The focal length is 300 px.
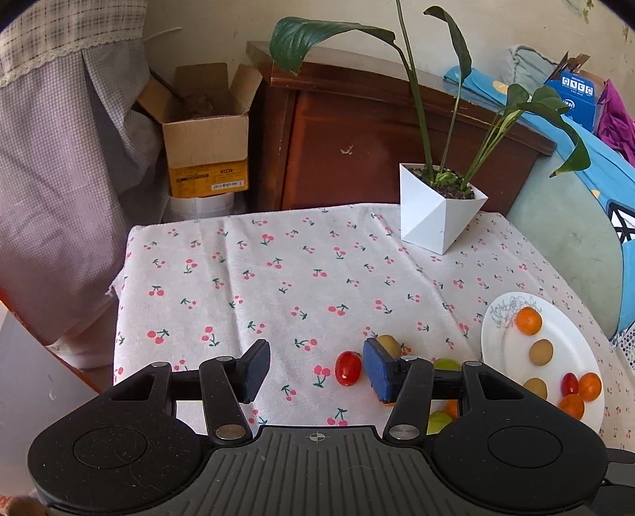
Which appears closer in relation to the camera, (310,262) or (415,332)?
(415,332)

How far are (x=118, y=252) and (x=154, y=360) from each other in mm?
252

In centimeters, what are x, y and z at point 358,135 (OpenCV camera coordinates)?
(4.4, -15.6, 30.6)

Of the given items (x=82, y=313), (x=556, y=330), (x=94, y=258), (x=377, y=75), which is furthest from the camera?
(x=82, y=313)

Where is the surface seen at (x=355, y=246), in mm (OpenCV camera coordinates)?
(42, -31, 330)

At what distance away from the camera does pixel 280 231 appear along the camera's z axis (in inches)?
12.68

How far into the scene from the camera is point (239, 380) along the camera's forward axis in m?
0.095

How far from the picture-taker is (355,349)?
0.765 feet

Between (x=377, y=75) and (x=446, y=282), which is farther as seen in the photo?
(x=446, y=282)

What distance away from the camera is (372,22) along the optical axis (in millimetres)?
499

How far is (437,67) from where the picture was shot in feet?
1.972

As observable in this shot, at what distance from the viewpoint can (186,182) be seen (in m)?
0.423

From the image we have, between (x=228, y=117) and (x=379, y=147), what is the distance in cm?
21.5

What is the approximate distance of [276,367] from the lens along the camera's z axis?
208mm

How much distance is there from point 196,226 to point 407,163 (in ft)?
0.881

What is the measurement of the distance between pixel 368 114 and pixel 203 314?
261mm

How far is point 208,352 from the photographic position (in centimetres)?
20.5

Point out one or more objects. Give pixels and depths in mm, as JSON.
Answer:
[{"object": "tall leafy plant", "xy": [439, 214], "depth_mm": 299}, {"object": "cherry tomato", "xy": [348, 368], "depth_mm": 204}, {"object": "brown cabinet", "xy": [357, 150], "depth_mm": 322}, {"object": "cardboard box", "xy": [206, 150], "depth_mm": 382}, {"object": "plate", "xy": [512, 349], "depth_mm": 251}]
